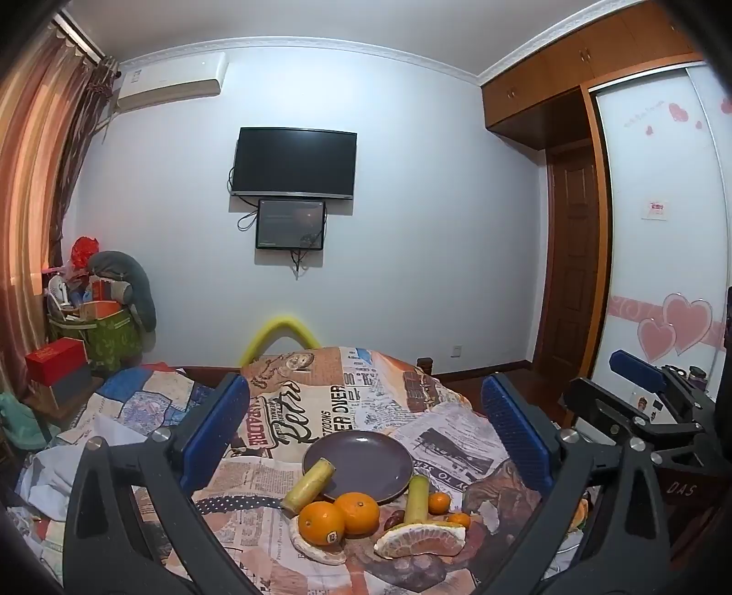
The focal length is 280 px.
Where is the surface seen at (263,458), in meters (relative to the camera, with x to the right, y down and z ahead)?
(-0.186, 0.291, 0.418)

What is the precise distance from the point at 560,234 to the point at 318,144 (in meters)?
2.002

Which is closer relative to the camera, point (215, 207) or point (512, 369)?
point (215, 207)

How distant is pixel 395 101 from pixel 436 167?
57.2 cm

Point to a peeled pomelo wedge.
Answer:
(419,540)

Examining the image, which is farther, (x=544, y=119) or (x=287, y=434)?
(x=544, y=119)

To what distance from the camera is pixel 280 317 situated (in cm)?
166.2

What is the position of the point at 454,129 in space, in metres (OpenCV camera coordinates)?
(0.652, -1.247, 1.778)

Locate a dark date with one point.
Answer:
(395,518)

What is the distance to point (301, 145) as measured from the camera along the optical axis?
1469 mm

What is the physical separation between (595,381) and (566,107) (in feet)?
5.413

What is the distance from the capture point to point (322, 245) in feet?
5.276

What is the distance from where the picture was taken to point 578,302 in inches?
69.23

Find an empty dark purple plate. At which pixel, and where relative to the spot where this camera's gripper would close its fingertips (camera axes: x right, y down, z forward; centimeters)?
[359, 462], offset (-1.3, 27.3, 32.2)

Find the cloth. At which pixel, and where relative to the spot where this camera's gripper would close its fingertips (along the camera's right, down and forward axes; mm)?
(320,403), offset (-120, 246, 557)

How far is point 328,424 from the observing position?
0.598 metres

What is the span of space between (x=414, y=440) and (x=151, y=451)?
55.8cm

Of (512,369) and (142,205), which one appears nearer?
(142,205)

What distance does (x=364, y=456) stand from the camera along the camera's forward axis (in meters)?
0.470

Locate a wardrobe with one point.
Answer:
(664, 229)

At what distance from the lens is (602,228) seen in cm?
99.6

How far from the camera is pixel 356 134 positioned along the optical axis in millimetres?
1549
